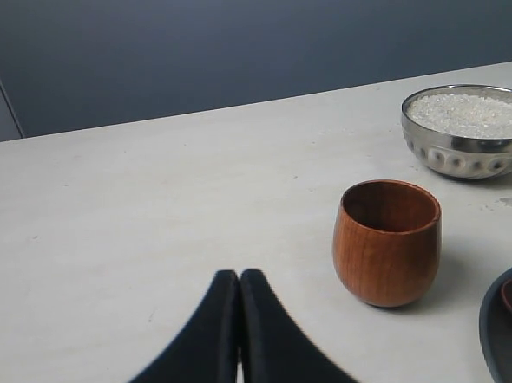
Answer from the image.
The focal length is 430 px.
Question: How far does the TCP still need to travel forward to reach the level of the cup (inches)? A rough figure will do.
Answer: Something like 6 in.

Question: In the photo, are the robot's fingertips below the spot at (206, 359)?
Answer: No.

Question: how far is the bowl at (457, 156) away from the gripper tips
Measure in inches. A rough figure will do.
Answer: 14 in in a straight line.

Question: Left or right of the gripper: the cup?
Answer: I'd say right.

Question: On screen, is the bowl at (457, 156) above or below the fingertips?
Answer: The bowl at (457, 156) appears above the fingertips in the frame.

